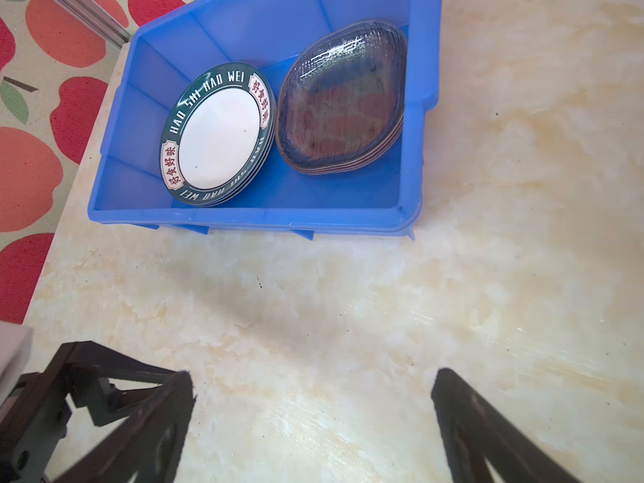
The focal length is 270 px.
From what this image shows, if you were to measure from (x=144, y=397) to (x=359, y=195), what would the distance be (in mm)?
243

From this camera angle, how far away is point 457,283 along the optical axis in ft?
0.757

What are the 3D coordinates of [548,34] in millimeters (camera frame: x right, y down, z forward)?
(196, -169, 235)

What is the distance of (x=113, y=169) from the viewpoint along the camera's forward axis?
317 millimetres

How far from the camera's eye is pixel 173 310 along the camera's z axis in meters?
0.354

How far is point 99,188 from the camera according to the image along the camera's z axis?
1.000 feet

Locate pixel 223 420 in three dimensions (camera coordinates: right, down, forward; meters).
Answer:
(-0.107, 0.181, 0.296)

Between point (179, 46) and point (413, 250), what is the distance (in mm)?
379

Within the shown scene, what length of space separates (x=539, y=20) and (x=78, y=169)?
822 mm

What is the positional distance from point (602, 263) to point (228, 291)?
13.28 inches

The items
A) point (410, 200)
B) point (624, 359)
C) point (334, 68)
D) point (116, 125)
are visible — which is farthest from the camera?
point (116, 125)

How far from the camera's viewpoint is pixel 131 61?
12.90 inches

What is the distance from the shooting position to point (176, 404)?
8.5 centimetres

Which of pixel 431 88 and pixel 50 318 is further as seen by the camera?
pixel 50 318

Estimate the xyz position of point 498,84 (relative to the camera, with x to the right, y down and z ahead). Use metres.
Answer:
(0.159, -0.133, 0.244)

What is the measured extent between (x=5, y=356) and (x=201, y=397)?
9.15 inches

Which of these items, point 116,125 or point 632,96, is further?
point 116,125

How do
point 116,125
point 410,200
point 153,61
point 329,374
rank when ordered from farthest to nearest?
point 153,61 → point 116,125 → point 329,374 → point 410,200

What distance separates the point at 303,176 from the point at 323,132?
0.050 meters

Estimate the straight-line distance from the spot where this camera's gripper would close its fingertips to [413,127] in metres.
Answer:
0.146

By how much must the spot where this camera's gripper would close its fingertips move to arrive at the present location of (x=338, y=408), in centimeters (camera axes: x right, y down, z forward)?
(1.9, 9.4, 15.5)

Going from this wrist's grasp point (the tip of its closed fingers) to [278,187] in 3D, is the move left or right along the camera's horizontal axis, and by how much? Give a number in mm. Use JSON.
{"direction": "left", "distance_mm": 47}

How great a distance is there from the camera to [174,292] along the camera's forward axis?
35.9cm

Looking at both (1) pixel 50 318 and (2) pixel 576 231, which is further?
(1) pixel 50 318

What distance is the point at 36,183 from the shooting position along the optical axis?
530mm

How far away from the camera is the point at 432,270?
0.787ft

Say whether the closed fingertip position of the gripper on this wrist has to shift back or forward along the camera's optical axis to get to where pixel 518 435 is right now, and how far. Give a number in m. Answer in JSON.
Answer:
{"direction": "back", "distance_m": 0.027}
